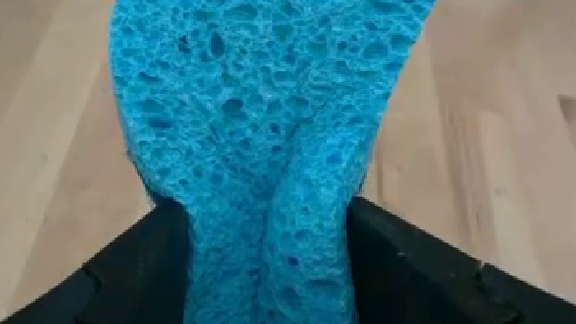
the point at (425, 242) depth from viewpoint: 88 mm
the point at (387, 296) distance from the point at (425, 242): 10 mm
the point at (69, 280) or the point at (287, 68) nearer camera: the point at (69, 280)
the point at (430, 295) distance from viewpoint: 75 mm
